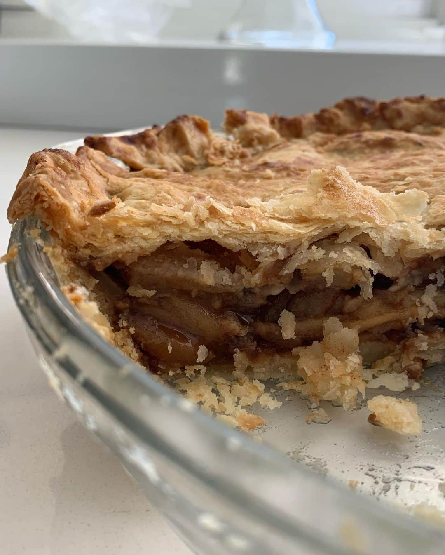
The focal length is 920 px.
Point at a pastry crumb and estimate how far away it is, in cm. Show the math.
Position in the image: (395, 415)
Opposite edges: (368, 401), (421, 426)
Apparent size = √((421 - 368)² + (426 - 401)²) = 59 px
Actual size ≈ 1.7 cm
Distance from the camera = focal length · actual size / apparent size = 920 · 1.7 / 59 = 26.5 cm
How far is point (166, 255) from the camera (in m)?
0.281
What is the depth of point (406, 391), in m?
0.284
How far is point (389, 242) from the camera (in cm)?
28.1
